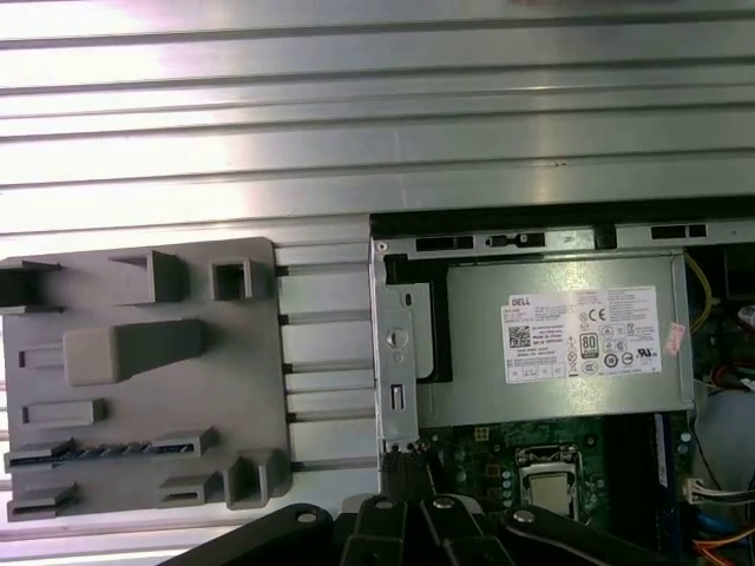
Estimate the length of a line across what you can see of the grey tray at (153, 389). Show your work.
Real size: about 20.4 cm
Edges: (134, 249), (151, 508)
Size in pixels = sqrt((151 - 134)^2 + (508 - 249)^2) = 260 px
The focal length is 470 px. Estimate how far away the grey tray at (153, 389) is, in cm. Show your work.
Distance from the camera = focal length * real size / size in pixels = 470 * 20.4 / 260 = 36.9 cm
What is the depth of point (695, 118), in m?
0.39
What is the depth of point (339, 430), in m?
0.38
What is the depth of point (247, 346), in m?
0.37
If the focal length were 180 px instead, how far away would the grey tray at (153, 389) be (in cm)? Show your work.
Distance from the camera = focal length * real size / size in pixels = 180 * 20.4 / 260 = 14.1 cm
